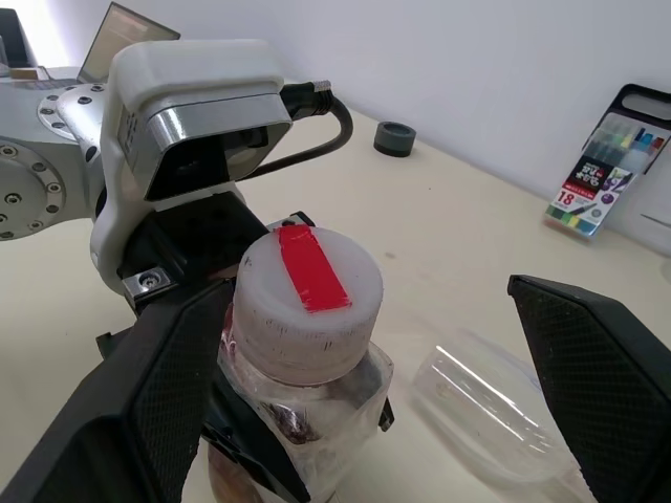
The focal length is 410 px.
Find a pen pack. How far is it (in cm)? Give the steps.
Pixel: (604, 157)
Endpoints: (568, 230), (660, 92)
Size in pixels = sqrt((660 - 568)**2 + (230 - 92)**2) = 166 px
Actual size ~ 20.5 cm
Depth = focal length * actual size / size in pixels = 410 * 20.5 / 166 = 50.6 cm
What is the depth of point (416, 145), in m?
0.715
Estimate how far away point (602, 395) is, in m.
0.069
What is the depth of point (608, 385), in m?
0.068
